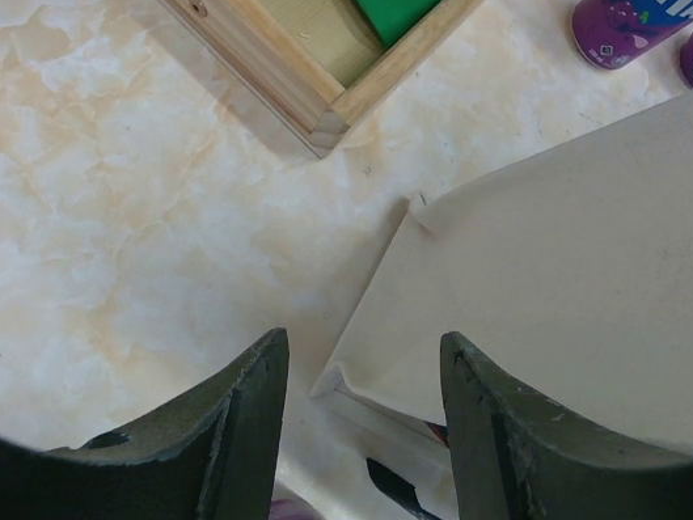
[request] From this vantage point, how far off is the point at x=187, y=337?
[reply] 285mm
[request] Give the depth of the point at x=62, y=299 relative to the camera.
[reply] 269mm
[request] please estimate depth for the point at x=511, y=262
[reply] 212mm
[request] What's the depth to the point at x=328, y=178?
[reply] 331mm
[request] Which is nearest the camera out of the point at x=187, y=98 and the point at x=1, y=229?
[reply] the point at x=1, y=229
